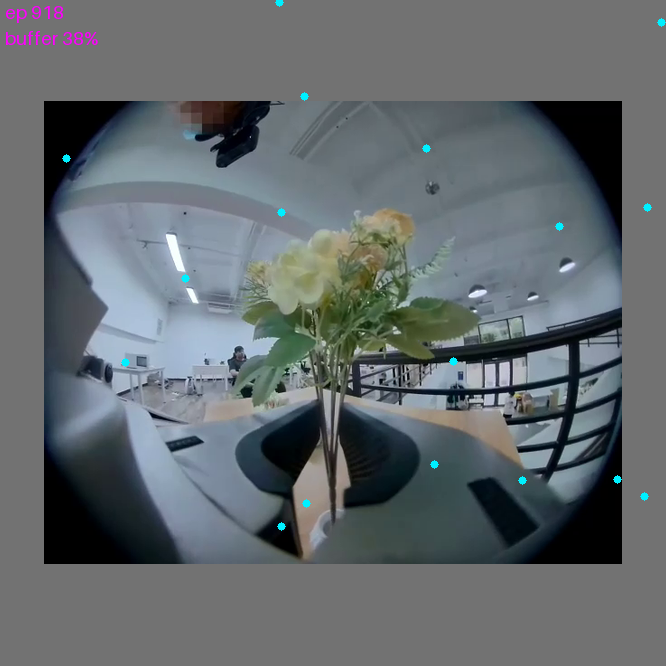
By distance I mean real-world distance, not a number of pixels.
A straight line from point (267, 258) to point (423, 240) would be 375 centimeters long.
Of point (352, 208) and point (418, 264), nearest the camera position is point (352, 208).
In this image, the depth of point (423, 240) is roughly 257 centimeters.
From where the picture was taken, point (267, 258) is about 285 centimeters away.
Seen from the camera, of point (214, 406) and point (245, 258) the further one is point (245, 258).
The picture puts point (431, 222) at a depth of 206 centimeters.
